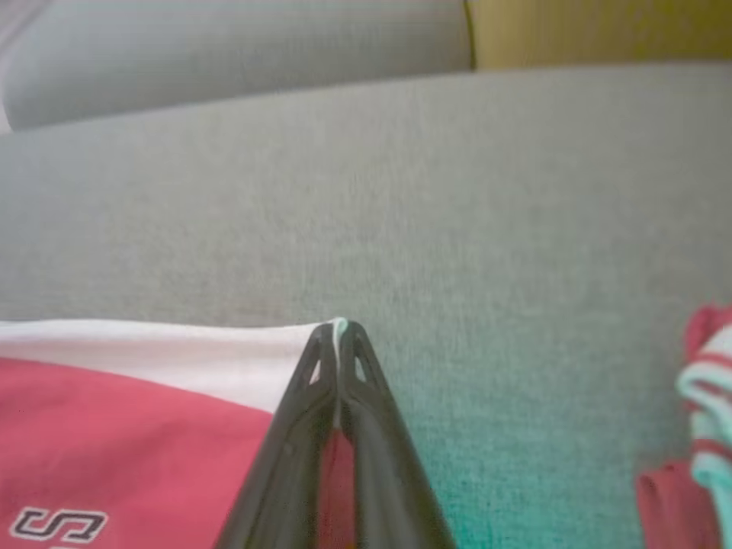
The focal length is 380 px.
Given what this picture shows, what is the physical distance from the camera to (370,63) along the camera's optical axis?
14.67 inches

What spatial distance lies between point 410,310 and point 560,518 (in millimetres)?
74

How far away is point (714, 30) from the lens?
0.955 ft

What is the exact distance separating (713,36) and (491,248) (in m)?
0.303

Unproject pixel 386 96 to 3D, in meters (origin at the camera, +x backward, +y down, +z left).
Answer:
(-0.223, -0.101, -0.011)

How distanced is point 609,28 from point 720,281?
259mm

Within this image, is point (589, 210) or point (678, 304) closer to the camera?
point (678, 304)

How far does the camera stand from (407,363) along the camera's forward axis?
0.125 m

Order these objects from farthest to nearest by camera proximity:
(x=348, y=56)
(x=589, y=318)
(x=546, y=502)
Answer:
1. (x=348, y=56)
2. (x=589, y=318)
3. (x=546, y=502)

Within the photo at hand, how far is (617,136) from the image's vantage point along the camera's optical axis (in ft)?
0.607

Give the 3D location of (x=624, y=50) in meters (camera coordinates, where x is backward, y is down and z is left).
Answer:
(-0.311, -0.172, -0.198)

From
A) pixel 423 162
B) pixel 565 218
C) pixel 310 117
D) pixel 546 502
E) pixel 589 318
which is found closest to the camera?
pixel 546 502

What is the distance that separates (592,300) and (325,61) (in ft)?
1.104

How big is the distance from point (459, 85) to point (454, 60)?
0.201 m

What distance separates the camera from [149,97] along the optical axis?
385mm

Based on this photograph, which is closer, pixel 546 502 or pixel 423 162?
pixel 546 502

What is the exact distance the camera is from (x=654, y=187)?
16.4 cm

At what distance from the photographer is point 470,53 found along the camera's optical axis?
1.304ft

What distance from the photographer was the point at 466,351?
0.415ft

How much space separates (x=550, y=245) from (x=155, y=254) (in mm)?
165

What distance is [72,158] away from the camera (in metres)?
0.223

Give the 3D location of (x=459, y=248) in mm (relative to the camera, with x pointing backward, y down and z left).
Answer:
(-151, -10, -36)

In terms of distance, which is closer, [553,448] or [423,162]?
[553,448]
